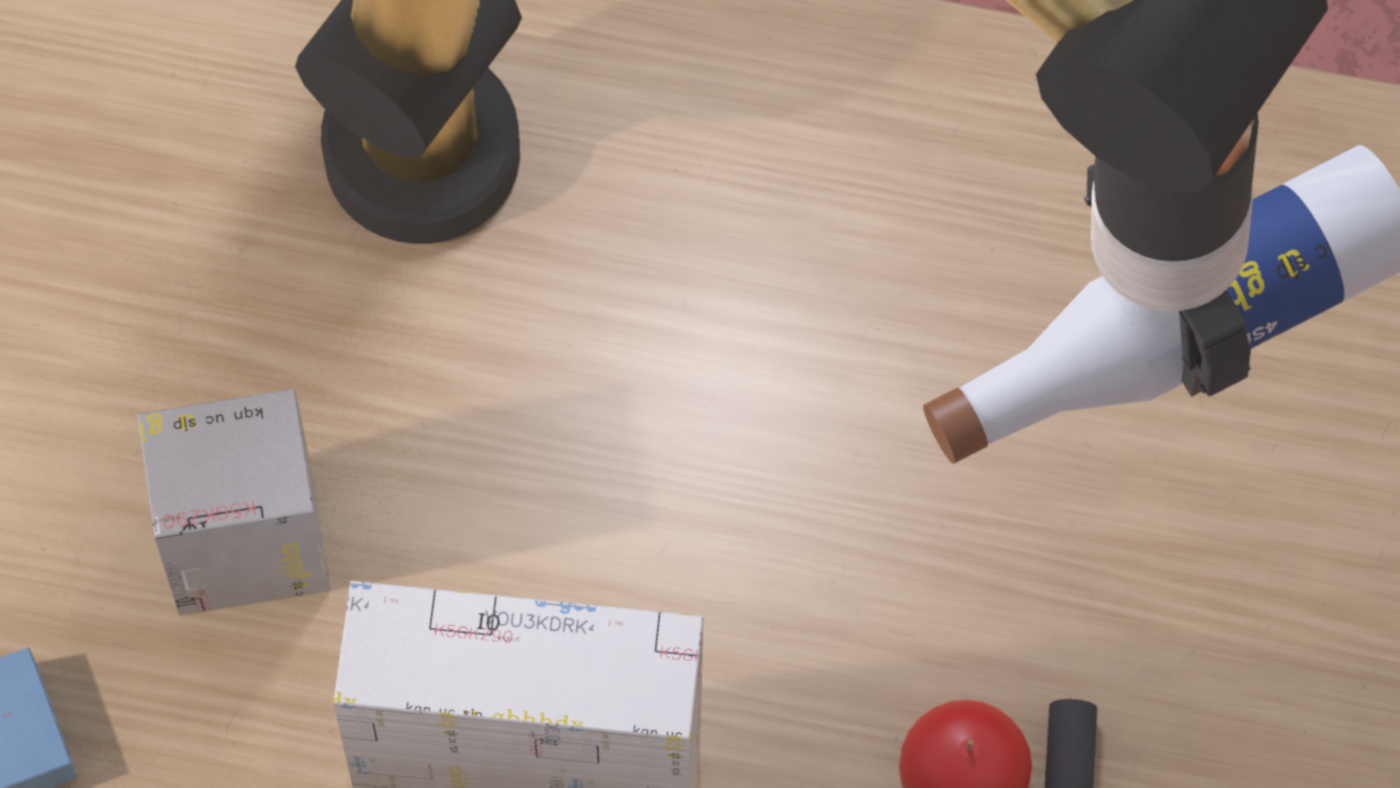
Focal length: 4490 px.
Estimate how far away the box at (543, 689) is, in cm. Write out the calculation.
Physical size ≈ 17.0 cm
Opposite edges: (336, 684), (701, 693)
Size in the image = √((701 - 336)² + (693 - 684)²) = 365 px
Distance from the camera = focal length × physical size / size in the image = 4490 × 17.0 / 365 = 209.1 cm
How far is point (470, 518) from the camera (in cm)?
235.1
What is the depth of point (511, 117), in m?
2.40
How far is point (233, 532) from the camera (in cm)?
223.0
